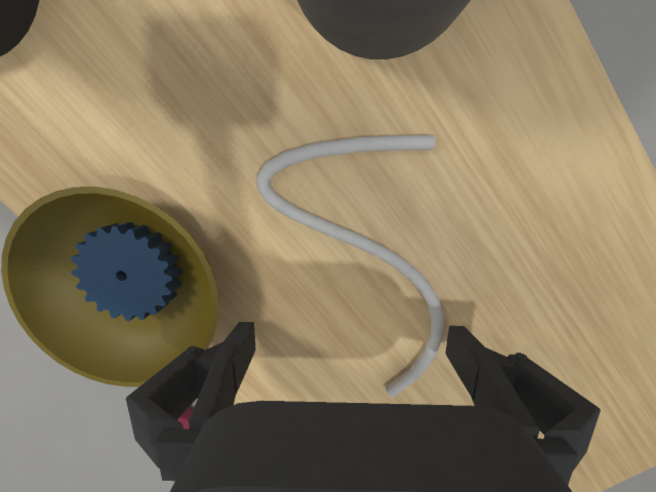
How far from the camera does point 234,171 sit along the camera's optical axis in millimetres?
148

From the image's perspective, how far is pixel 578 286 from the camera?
0.160 meters

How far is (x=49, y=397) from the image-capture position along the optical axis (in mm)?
190

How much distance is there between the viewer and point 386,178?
0.147 metres

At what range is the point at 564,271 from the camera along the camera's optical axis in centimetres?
15.8

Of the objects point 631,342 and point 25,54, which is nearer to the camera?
point 25,54

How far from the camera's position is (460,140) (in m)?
0.142

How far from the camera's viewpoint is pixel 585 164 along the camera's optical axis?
5.65 inches

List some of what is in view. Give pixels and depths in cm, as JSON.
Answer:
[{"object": "gear", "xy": [133, 259], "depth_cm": 14.3}, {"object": "bowl", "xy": [77, 320], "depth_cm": 16.2}]

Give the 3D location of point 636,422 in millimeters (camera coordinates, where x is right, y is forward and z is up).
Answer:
(197, 184, -113)

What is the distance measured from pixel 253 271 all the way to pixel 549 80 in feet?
0.572

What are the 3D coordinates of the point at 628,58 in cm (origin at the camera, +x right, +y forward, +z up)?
(13.8, 13.2, 8.6)

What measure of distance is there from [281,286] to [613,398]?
21.8cm

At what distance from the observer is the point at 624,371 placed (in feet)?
0.571

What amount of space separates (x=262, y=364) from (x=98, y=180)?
137 mm

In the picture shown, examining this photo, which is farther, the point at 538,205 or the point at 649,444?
the point at 649,444

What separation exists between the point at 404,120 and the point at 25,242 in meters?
0.194

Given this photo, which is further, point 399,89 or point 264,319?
point 264,319
